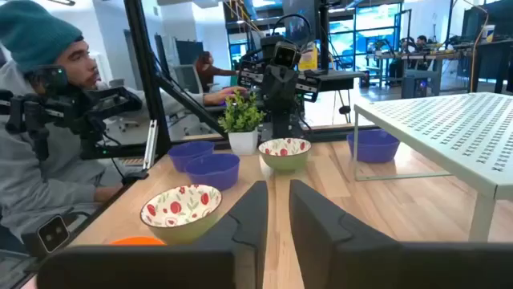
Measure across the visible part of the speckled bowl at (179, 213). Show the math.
Real size ~ 11.0 cm
Edge pixels: (154, 234), (213, 187)
Size in pixels = sqrt((213 - 154)**2 + (234 - 187)**2) = 75 px
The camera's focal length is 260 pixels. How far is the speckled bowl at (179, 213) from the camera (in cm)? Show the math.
Depth = focal length * real size / size in pixels = 260 * 11.0 / 75 = 38.1 cm
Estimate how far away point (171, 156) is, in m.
0.634
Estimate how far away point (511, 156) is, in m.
0.208
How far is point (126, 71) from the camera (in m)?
4.053
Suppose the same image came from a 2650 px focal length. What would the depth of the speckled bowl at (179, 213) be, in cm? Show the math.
Depth = focal length * real size / size in pixels = 2650 * 11.0 / 75 = 388.7 cm
